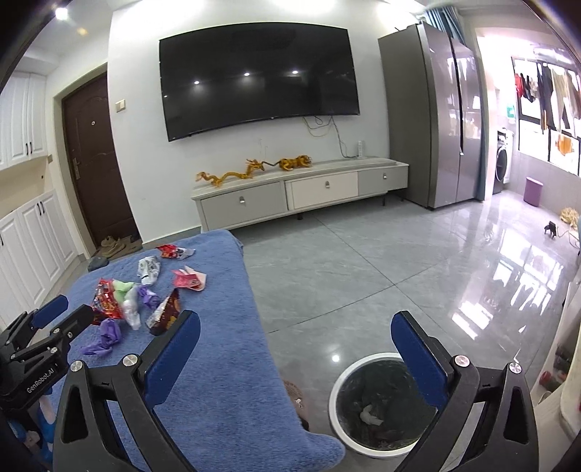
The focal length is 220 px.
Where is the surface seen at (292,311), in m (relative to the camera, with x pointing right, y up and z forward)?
(-0.013, -0.280, 0.955)

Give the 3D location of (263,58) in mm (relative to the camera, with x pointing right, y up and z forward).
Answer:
(-239, 1387, 1198)

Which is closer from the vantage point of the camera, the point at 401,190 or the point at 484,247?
the point at 484,247

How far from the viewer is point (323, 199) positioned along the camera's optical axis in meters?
1.671

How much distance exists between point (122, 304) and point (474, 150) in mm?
2723

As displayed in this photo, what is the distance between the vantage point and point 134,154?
1264 mm

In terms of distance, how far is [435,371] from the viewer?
0.201 feet

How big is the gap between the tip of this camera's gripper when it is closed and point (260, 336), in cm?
19.8

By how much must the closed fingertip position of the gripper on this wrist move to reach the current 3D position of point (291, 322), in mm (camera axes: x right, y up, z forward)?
(-18, -275, 769)

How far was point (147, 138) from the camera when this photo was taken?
1.248 meters

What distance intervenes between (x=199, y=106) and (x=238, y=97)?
28.2cm

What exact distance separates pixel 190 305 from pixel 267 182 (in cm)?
123.3

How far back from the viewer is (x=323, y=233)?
155.2 cm

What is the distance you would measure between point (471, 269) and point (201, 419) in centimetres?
139.7

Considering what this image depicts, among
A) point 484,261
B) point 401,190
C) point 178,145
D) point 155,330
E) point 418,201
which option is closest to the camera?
point 155,330

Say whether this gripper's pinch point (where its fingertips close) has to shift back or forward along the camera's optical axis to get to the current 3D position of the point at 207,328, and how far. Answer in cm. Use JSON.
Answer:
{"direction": "forward", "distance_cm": 18.5}

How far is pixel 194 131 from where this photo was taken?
1.311 m

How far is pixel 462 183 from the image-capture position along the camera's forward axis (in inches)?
66.57

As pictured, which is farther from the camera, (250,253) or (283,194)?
(283,194)

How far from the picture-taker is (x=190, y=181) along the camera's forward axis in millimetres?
1522

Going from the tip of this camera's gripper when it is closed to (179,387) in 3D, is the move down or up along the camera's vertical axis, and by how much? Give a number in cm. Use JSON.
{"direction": "down", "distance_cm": 14.6}

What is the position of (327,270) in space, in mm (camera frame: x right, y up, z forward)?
(169, -124, 1182)

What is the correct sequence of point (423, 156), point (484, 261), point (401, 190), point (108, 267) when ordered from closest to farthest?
1. point (108, 267)
2. point (484, 261)
3. point (423, 156)
4. point (401, 190)

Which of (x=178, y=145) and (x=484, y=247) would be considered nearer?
(x=484, y=247)

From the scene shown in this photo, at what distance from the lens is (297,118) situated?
157.8 centimetres

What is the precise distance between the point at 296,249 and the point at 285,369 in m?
0.812

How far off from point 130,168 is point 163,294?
152.2cm
